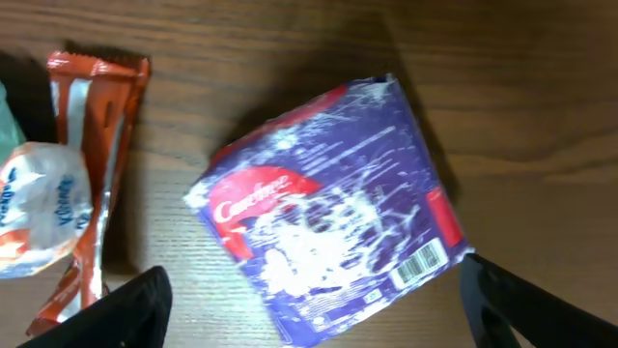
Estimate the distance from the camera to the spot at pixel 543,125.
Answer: 22.0 centimeters
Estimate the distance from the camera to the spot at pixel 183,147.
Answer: 20.2 centimeters
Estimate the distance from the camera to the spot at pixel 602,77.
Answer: 21.6 centimeters
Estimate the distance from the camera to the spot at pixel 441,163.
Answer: 22.1 centimeters
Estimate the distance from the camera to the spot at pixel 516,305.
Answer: 6.9 centimeters
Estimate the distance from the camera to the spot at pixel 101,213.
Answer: 17.1 centimeters
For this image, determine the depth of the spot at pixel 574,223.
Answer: 24.2 centimeters
